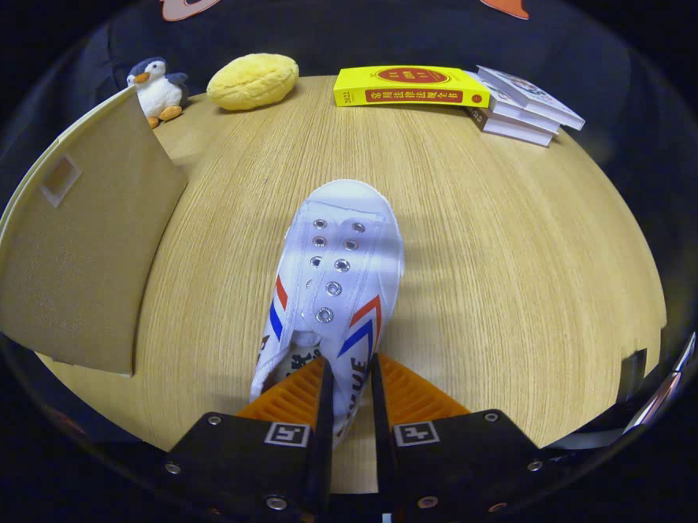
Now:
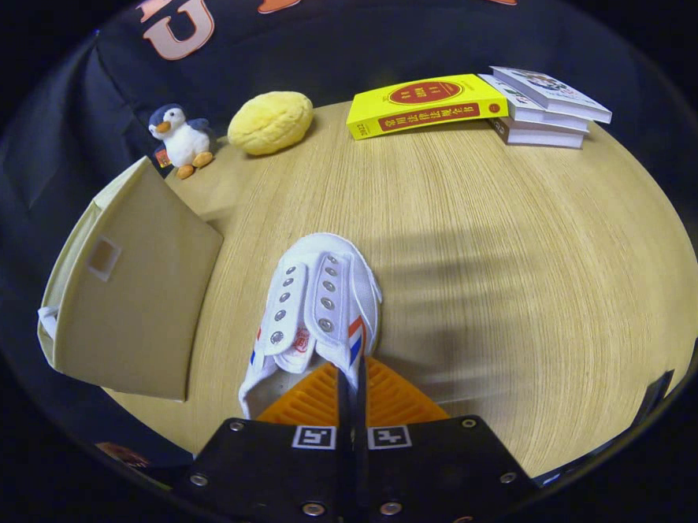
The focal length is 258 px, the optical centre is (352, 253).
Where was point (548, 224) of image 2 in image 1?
[519, 199]
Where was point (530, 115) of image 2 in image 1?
[508, 110]
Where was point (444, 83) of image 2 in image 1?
[432, 71]
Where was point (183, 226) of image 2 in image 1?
[153, 160]
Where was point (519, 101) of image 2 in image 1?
[500, 97]
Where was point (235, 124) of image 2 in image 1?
[219, 76]
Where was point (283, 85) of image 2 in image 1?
[273, 51]
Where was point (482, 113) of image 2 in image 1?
[464, 100]
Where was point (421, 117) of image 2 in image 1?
[407, 95]
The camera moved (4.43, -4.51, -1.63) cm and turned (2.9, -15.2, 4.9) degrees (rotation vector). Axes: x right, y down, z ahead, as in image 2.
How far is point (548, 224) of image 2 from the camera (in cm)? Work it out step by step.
In image 1: (519, 199)
Lens distortion: too large to triangulate
Estimated depth ~ 21.1 cm
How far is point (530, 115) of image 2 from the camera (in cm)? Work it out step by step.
In image 1: (508, 110)
Lens distortion: too large to triangulate
Estimated depth ~ 25.1 cm
